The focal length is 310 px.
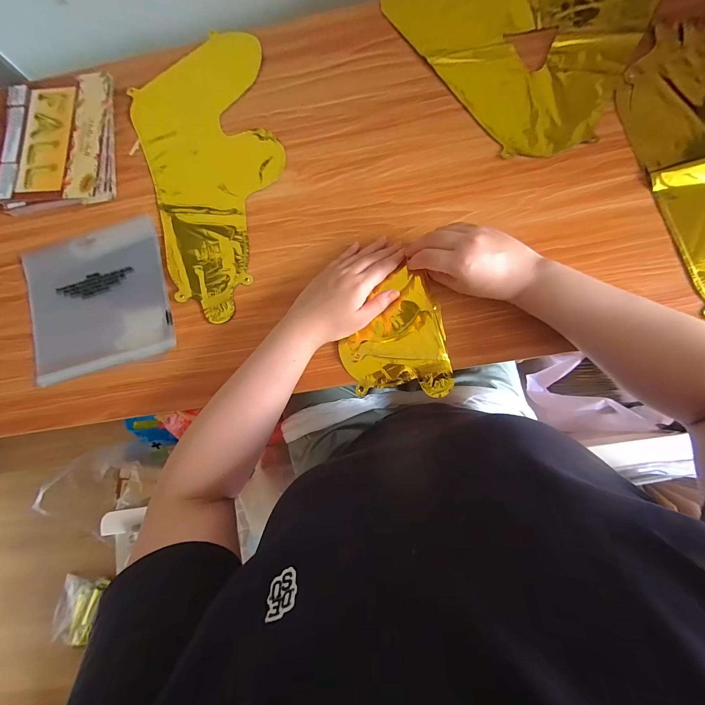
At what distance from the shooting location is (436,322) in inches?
14.97

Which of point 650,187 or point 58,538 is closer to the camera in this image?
point 650,187

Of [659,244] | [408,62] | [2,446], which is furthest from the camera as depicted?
[2,446]

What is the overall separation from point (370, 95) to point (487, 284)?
332 millimetres

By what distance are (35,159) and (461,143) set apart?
0.60m

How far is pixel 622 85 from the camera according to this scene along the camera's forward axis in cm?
40.6

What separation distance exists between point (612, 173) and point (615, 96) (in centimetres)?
11.5

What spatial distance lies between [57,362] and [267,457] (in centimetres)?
42.6

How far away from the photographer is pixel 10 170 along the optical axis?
1.473 feet

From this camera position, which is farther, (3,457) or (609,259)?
(3,457)

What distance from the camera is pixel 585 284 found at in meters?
0.32

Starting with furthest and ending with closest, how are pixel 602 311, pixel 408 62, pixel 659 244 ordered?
pixel 408 62 > pixel 659 244 > pixel 602 311

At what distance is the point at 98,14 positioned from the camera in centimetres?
69.4

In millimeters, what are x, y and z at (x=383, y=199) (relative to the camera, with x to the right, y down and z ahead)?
(42, -207, 422)

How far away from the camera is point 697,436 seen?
0.29 m

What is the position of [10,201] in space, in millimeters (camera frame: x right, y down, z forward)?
(-490, -216, 447)

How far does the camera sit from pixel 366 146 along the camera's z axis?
429mm

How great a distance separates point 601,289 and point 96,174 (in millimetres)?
650

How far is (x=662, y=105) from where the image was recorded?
0.39 metres

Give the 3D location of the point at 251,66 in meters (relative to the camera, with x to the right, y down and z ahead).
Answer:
(-0.149, -0.419, 0.457)

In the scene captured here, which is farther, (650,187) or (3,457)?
(3,457)

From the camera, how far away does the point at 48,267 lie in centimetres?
43.9

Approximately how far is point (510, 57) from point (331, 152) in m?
0.28
